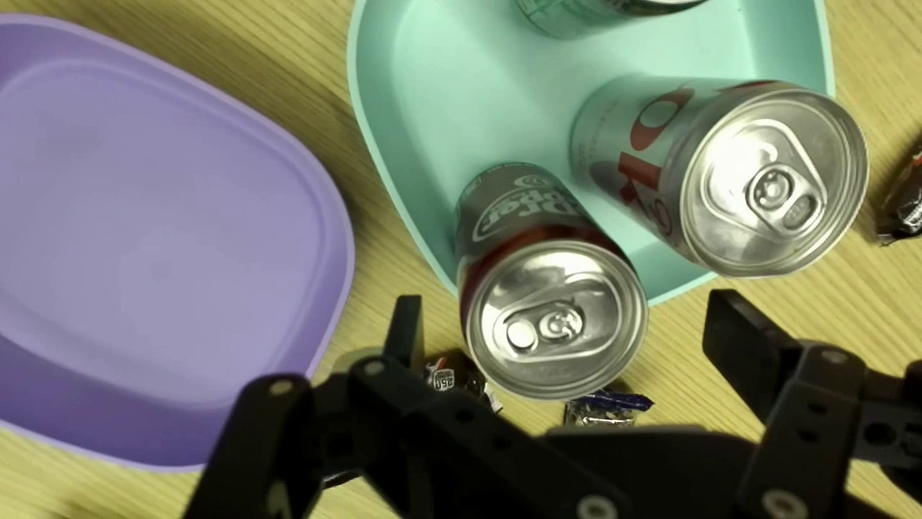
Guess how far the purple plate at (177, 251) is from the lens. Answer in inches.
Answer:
Around 9.7 in
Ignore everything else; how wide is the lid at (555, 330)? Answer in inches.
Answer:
Around 2.0 in
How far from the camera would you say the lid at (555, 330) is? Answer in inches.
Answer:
Around 6.0 in
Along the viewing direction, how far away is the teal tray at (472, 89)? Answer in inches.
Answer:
Around 9.1 in
